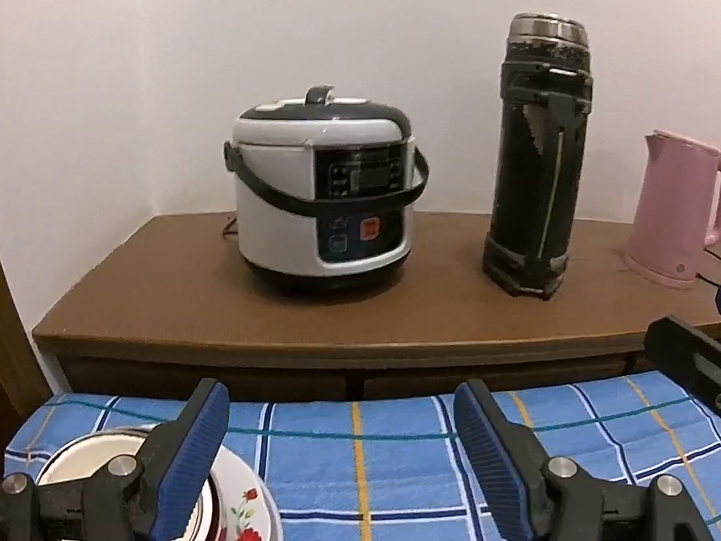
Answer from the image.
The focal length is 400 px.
Q1. How wide is the rice cooker at <329, 173> from the gripper's point of view in inches? Just the number.
A1. 8.7

Q2. Determine the distance from the tall black flask at <547, 79> to the blue checked cloth at <633, 429>. Use inches. Just the number.
A2. 14.6

Q3. Estimate how far from the lens the blue checked cloth at <633, 429> is. Use inches. Just the number.
A3. 11.8

Q4. What's the range from the camera to the rice cooker at <329, 173> in inches? Just the number.
A4. 14.5

